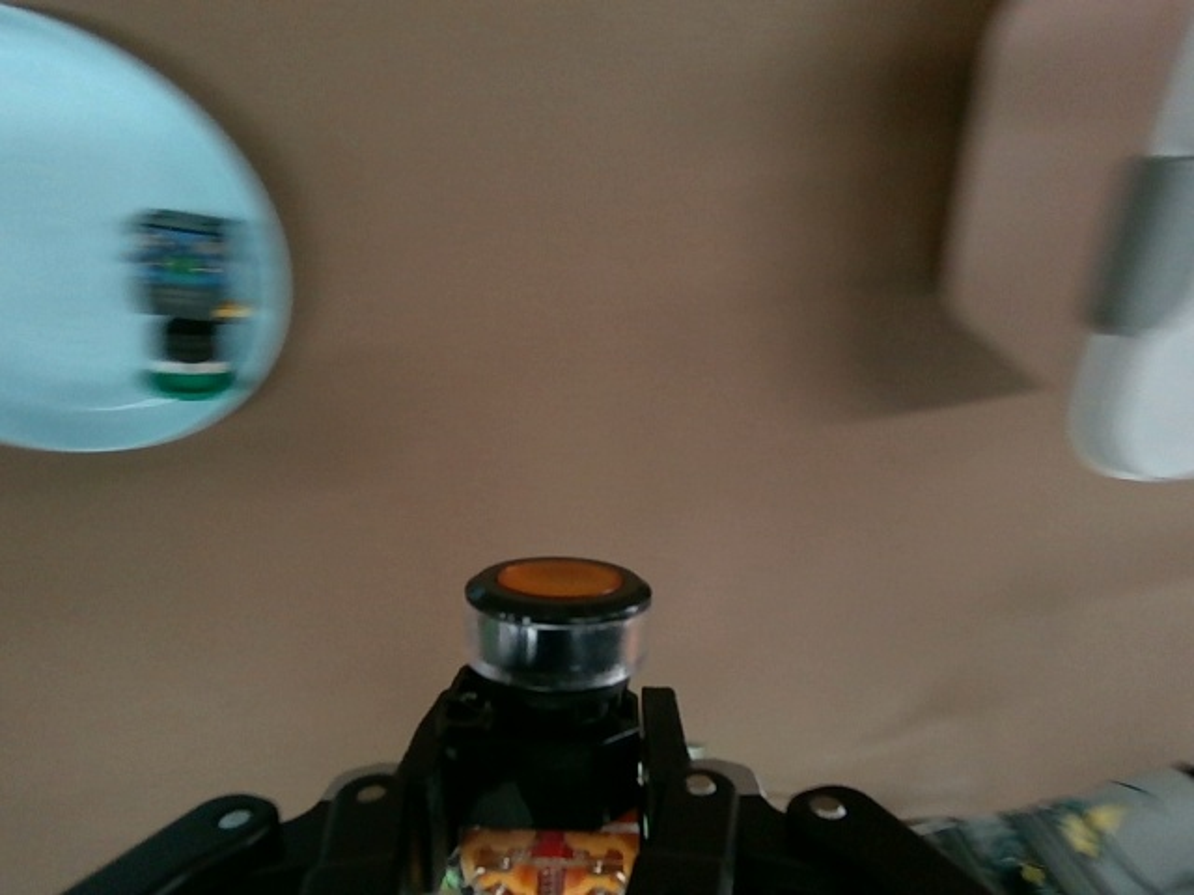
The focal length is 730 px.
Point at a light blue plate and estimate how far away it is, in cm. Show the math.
Pixel: (105, 144)
Edges: (145, 68), (145, 444)
Size in the image = 444 - 68 = 376 px
Actual size: about 16.6 cm
Distance = focal length * actual size / size in the image = 730 * 16.6 / 376 = 32.2 cm
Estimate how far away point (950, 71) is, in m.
0.36
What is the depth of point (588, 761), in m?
0.13
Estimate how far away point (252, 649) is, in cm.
44.9
